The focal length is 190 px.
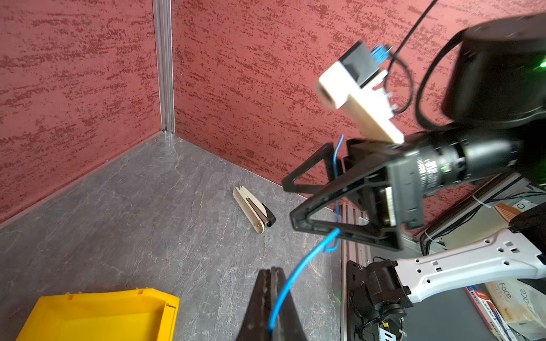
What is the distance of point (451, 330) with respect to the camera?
493 millimetres

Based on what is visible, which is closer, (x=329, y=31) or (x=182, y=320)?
(x=182, y=320)

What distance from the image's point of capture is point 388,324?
1.502ft

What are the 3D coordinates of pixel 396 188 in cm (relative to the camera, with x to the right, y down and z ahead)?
(8.6, 1.2, 13.1)

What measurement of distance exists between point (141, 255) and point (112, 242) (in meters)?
0.07

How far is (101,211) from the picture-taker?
450 mm

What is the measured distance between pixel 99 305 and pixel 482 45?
1.710 feet

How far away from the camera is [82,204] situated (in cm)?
44.8

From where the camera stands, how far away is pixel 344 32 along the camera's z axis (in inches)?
17.99

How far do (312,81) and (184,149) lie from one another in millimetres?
474

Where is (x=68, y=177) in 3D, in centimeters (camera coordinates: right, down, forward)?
(-51.5, 2.0, 48.8)

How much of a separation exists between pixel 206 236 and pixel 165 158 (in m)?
0.30

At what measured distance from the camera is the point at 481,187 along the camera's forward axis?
551 millimetres

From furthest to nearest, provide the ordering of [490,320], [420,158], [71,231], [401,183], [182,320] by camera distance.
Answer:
1. [490,320]
2. [71,231]
3. [182,320]
4. [420,158]
5. [401,183]

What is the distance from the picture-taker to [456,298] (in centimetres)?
56.5

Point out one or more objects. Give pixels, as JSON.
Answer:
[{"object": "blue cable", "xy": [295, 272]}]

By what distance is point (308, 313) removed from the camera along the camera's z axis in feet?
1.40

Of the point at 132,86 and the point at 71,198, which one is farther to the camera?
the point at 132,86
